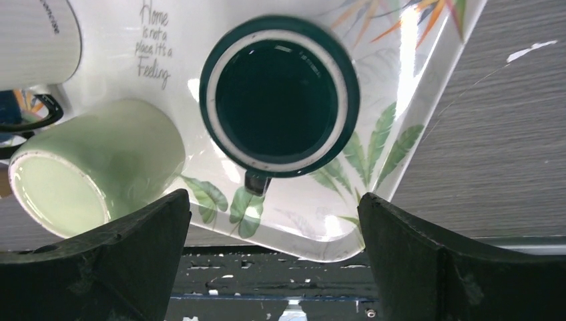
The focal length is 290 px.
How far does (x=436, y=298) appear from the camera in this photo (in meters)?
0.077

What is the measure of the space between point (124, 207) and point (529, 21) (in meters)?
0.289

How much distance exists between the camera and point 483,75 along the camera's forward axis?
19.9 cm

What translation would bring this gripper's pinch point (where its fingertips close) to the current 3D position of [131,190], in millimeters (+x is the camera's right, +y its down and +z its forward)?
(-98, 0, 46)

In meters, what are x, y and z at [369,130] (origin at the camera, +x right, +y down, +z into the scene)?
(0.070, -0.026, 0.223)

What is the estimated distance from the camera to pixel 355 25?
0.196 meters

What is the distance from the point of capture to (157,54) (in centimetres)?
22.5

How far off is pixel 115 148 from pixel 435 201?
0.250 meters

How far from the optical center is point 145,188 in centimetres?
21.0

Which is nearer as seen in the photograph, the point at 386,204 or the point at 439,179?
the point at 386,204

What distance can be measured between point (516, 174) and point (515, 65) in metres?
0.083

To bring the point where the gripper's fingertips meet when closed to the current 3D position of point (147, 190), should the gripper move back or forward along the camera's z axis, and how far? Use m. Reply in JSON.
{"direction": "forward", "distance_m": 0.062}

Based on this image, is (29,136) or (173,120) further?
(29,136)

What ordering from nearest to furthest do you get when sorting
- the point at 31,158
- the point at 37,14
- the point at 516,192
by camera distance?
the point at 31,158
the point at 37,14
the point at 516,192

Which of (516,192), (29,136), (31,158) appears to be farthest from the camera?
(29,136)

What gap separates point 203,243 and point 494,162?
0.904 feet

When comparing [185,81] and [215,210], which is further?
[215,210]

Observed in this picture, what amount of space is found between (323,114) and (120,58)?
187mm

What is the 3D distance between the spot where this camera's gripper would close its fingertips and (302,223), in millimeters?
128

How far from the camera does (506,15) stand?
18.3 centimetres

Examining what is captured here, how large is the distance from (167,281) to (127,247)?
0.126 feet

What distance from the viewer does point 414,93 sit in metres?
0.207

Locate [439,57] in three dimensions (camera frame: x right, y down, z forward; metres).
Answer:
(0.107, -0.071, 0.191)

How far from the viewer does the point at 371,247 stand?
0.130 m

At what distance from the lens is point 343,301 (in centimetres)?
30.1

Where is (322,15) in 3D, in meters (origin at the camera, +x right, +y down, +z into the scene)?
(0.029, -0.102, 0.197)

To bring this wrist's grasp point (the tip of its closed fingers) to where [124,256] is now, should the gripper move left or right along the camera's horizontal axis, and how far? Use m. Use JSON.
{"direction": "left", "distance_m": 0.044}
